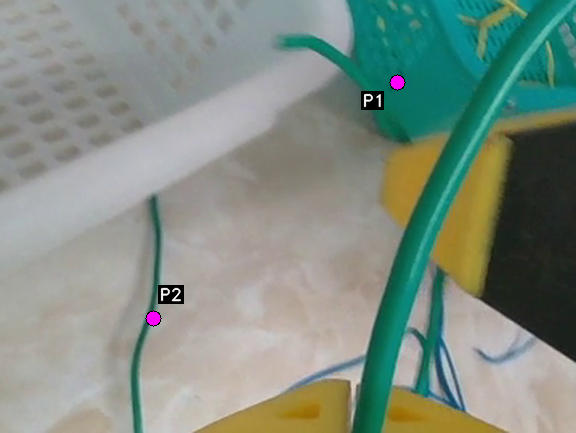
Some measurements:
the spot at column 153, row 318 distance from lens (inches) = 10.5
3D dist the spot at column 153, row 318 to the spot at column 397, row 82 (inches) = 6.6
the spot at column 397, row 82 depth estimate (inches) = 12.8
